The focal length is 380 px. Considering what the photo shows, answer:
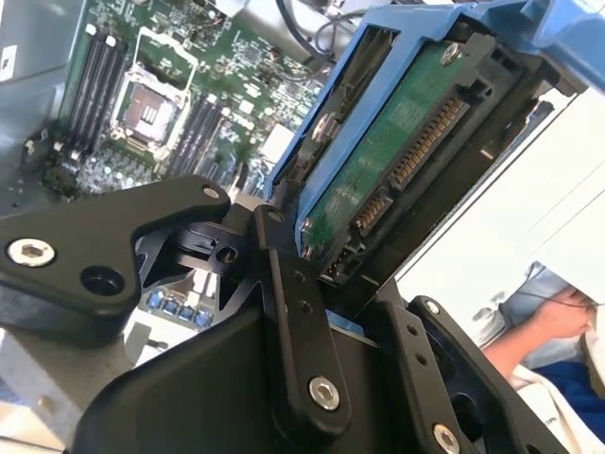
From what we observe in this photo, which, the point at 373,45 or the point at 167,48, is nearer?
the point at 373,45

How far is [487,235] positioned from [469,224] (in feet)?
0.130

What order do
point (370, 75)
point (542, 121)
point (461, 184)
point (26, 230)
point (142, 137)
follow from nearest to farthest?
point (26, 230) → point (461, 184) → point (370, 75) → point (542, 121) → point (142, 137)

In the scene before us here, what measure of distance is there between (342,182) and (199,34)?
1.219 ft

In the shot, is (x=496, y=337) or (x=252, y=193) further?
(x=496, y=337)

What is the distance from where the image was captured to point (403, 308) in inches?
4.21

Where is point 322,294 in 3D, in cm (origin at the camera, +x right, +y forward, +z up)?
(0.6, 11.0, -2.0)

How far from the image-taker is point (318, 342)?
7.6 cm

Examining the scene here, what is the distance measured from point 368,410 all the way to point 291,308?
26mm

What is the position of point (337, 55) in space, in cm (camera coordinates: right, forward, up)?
(4.1, 42.2, 19.2)

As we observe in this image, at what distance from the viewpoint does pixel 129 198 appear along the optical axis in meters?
0.090

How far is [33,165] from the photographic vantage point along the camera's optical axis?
1.477 feet

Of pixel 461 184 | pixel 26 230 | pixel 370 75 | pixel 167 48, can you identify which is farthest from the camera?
pixel 167 48

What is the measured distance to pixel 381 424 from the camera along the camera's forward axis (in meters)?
0.076

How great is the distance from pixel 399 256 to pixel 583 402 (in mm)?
1194

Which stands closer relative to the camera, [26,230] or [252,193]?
[26,230]

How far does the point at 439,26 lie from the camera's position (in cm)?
9.3

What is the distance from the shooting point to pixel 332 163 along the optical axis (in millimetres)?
124

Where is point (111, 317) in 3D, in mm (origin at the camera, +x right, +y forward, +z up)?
(-32, 63, -16)

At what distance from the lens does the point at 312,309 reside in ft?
0.278

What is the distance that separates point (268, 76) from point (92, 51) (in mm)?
197

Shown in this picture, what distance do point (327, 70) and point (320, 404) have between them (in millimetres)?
416

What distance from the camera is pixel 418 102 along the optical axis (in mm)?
95
